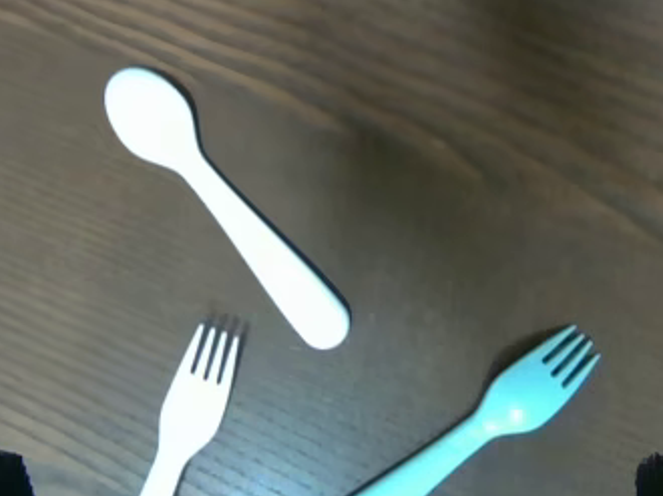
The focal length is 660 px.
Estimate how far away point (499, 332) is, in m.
0.279
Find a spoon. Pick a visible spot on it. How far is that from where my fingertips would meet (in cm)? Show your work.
Where the fingertips would meet: pixel (319, 489), depth ≈ 9.5 cm
Spoon: pixel (149, 109), depth ≈ 29.6 cm
Ahead = object depth − fingertip depth = 29.6 − 9.5 = 20.1 cm
Right of the fingertips ≈ -7.9 cm
Down from the fingertips ≈ -10.2 cm
Total distance = √(ahead² + right² + down²) = √(20.1² + (-7.9)² + (-10.2)²) = 23.9 cm
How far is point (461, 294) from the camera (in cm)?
28.2
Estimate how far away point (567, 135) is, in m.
0.287
